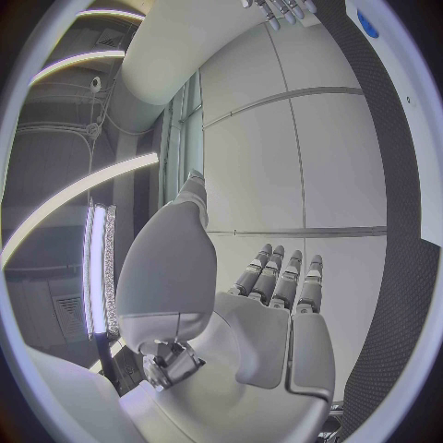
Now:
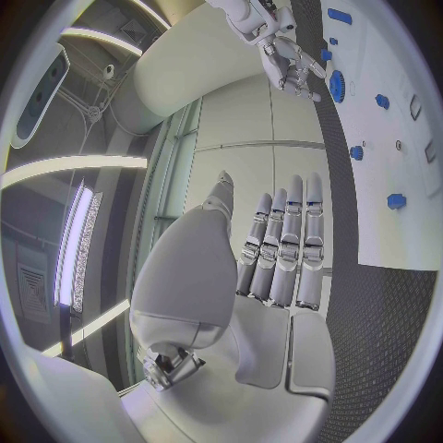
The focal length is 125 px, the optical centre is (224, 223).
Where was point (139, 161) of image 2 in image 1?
[150, 157]
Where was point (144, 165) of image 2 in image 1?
[155, 160]
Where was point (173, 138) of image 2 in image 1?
[178, 123]
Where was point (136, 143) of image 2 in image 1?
[143, 141]
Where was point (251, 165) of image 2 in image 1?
[269, 126]
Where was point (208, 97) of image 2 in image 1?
[205, 67]
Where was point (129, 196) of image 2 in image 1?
[147, 194]
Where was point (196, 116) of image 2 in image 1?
[197, 92]
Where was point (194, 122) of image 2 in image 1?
[196, 98]
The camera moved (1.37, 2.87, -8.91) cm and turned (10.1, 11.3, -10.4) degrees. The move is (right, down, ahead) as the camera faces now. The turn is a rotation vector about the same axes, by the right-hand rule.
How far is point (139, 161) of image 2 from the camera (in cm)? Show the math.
Same point in image 1: (150, 157)
Lens distortion: too large to triangulate
Estimated depth ~ 149.1 cm
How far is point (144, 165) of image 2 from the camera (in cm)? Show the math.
Same point in image 1: (155, 160)
Lens distortion: too large to triangulate
Estimated depth ~ 157.5 cm
